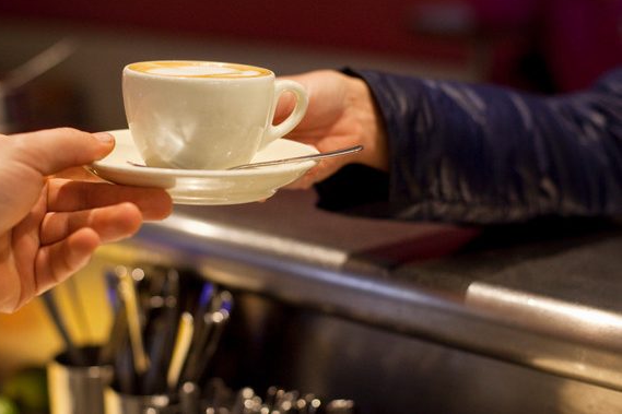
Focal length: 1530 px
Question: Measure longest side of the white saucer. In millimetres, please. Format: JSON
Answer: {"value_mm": 133}

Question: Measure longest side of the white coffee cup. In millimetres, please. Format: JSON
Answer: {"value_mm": 109}

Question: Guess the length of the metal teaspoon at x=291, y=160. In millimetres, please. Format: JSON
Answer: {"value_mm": 144}

